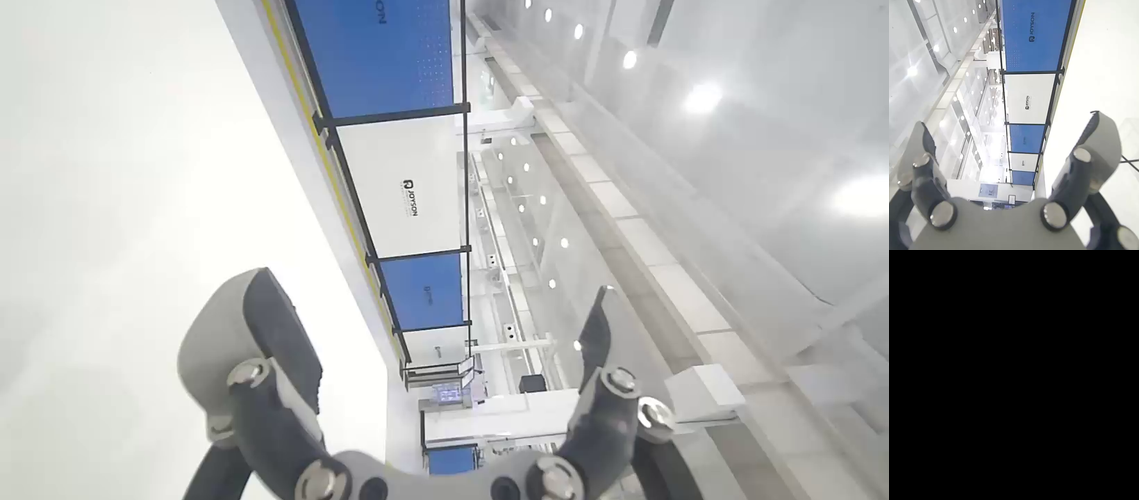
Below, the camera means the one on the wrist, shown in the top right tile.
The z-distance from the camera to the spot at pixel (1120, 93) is 9.2 inches.
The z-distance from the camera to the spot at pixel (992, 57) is 251.1 inches.
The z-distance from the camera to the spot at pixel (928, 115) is 203.1 inches.
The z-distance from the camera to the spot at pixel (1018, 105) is 126.1 inches.
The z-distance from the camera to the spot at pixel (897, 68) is 142.8 inches.
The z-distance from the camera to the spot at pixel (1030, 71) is 102.0 inches.
